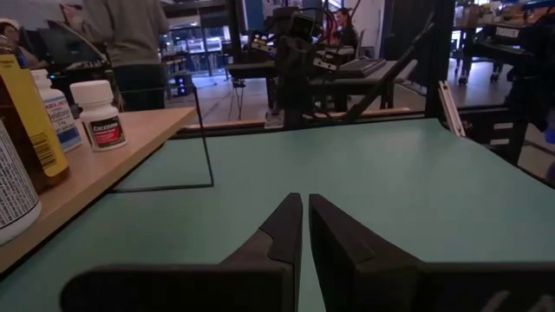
<question>What's the end-to-end length of the small white bottle @ (93,95) (cm)? Number only.</question>
<answer>7.1</answer>
